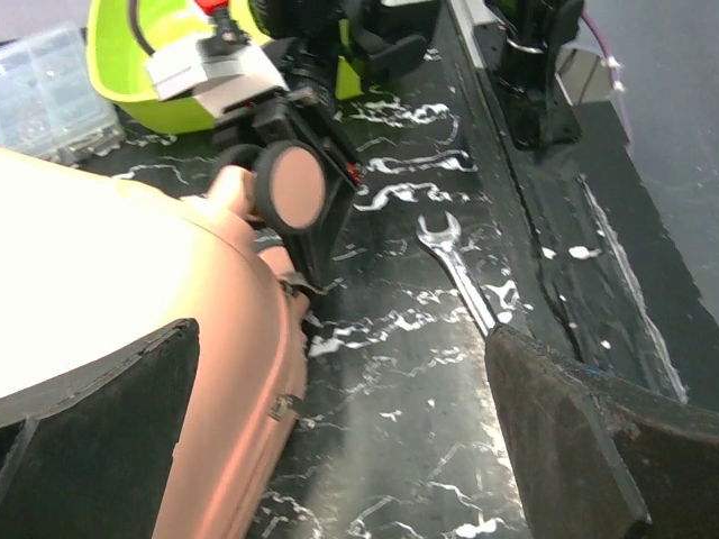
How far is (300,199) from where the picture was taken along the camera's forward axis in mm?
298

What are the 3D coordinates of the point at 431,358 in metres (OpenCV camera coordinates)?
(0.062, 0.077, 0.422)

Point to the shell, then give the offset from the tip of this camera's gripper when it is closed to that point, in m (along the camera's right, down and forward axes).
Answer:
[48, 292], offset (-0.135, -0.009, 0.066)

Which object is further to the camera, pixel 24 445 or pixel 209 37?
pixel 209 37

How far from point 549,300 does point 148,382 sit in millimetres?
400

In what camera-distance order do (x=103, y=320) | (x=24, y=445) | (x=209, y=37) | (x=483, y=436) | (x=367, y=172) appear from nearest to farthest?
(x=24, y=445) → (x=103, y=320) → (x=209, y=37) → (x=483, y=436) → (x=367, y=172)

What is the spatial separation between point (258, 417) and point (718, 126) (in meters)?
0.551

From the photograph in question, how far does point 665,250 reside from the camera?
1.485 feet

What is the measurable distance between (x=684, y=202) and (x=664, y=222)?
34mm

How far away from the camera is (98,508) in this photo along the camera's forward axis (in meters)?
0.089

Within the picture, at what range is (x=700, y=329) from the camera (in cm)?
41.6

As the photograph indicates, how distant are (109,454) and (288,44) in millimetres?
318

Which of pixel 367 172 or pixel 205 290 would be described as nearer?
pixel 205 290

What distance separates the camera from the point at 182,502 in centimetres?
22.6

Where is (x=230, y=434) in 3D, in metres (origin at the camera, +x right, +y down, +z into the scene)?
(-0.068, 0.087, 0.252)

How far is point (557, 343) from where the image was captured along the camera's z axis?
429 millimetres

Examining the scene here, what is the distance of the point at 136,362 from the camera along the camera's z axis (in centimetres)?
10.6

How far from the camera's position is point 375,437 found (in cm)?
39.4
